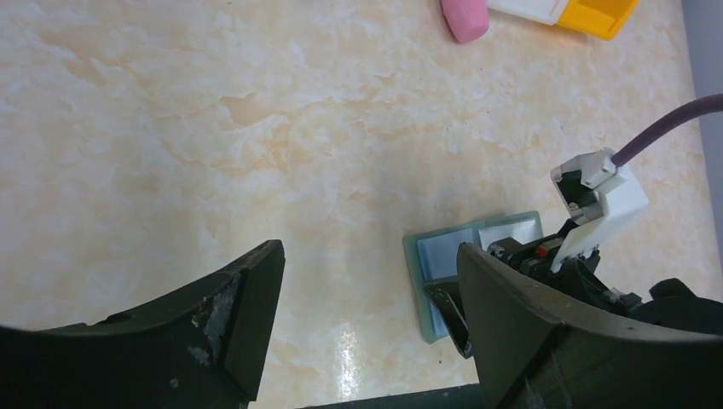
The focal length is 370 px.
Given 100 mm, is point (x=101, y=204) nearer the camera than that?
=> No
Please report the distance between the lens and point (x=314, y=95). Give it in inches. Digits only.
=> 13.4
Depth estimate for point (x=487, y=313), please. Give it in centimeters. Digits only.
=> 11.1
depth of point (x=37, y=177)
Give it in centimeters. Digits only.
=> 24.4
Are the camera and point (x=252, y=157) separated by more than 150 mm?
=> Yes
